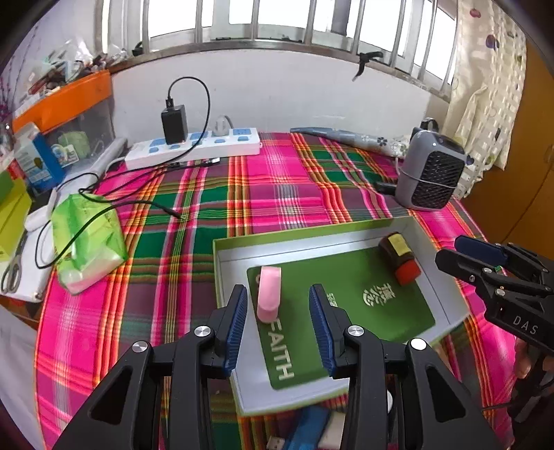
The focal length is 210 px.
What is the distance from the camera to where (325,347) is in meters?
0.077

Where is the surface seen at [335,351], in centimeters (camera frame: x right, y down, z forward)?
(2.2, 4.3, 6.9)

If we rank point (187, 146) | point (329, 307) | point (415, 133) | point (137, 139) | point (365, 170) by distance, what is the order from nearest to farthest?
1. point (329, 307)
2. point (415, 133)
3. point (187, 146)
4. point (365, 170)
5. point (137, 139)

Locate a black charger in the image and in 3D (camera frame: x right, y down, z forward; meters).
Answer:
(174, 124), at (-0.173, -0.189, 0.299)

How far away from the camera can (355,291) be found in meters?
0.198

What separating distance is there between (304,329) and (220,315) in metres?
0.106

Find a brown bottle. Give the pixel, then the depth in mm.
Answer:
[398, 256], 198 mm

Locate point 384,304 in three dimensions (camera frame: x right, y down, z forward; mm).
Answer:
(109, 70, 189)

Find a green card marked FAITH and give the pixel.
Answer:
(346, 305)

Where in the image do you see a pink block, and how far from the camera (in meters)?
[269,294], 0.164 meters

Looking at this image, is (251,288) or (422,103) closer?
(251,288)

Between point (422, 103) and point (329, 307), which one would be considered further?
point (422, 103)

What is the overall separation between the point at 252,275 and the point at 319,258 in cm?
7.2

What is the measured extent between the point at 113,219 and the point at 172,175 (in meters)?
0.126

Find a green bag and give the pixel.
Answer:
(90, 238)

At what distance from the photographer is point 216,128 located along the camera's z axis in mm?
346

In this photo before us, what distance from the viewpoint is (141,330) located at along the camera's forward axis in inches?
6.04

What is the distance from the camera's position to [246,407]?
0.122m

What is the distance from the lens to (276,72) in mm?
426

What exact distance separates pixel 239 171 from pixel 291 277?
0.638 feet

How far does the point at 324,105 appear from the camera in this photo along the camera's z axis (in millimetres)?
512

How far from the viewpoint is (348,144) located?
0.420 meters
